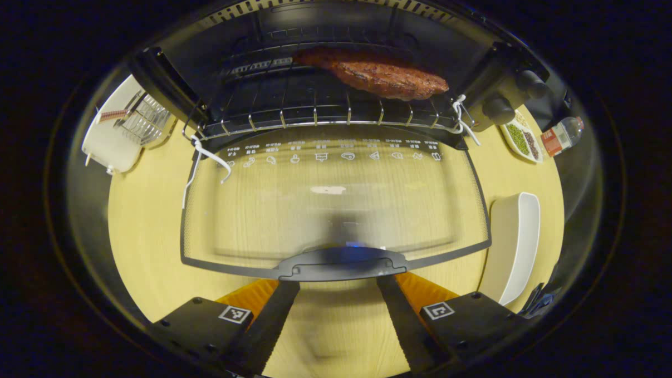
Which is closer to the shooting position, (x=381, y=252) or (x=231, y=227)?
(x=381, y=252)

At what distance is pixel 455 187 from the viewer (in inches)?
6.96

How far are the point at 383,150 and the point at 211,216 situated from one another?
0.687 feet

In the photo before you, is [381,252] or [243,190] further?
[243,190]

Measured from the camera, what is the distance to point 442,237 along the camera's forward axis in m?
0.16

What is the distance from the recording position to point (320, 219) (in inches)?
6.47

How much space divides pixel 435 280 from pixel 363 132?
0.675 feet

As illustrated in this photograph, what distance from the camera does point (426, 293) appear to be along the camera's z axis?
84 millimetres

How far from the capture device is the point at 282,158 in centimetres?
18.0

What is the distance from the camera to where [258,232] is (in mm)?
159

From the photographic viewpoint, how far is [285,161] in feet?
0.59

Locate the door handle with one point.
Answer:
(341,263)

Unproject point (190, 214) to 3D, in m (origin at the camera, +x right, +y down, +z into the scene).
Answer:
(-0.177, 0.034, 0.162)

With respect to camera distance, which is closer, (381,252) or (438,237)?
(381,252)

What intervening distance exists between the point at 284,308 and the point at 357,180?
0.469 feet

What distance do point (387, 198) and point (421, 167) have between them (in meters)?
0.06

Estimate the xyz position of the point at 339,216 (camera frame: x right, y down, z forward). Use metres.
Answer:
(0.004, 0.029, 0.166)

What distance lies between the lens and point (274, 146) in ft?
0.60
